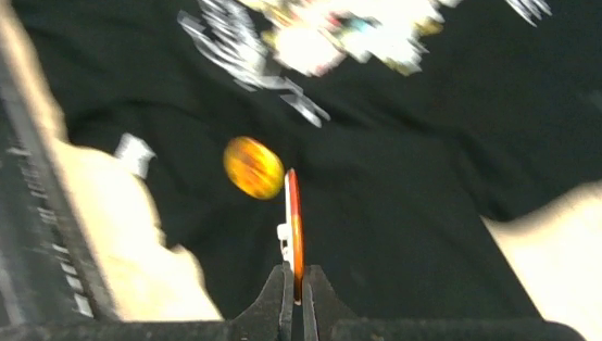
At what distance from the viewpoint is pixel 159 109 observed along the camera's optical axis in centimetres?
42.2

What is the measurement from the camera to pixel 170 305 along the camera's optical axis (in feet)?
1.323

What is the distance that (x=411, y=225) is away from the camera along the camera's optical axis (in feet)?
1.162

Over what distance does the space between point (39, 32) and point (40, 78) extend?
49 millimetres

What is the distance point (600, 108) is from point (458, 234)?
0.142 metres

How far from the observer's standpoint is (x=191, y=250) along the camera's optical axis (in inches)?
15.70

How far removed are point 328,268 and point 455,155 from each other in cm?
13.1

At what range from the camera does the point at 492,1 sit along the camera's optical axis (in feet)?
1.225

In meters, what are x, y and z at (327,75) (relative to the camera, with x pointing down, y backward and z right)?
(-0.080, -0.396, 0.022)

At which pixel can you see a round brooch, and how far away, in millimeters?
[293, 227], 140 millimeters

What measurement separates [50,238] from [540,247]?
41.8 centimetres

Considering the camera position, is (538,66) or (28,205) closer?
(538,66)

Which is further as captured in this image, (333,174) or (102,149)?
(102,149)

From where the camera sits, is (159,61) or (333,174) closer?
(333,174)

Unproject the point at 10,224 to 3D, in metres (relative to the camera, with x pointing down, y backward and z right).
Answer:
(0.051, -0.449, -0.276)

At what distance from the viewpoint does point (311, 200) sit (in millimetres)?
375

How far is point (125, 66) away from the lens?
0.433m

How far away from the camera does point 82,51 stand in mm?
452
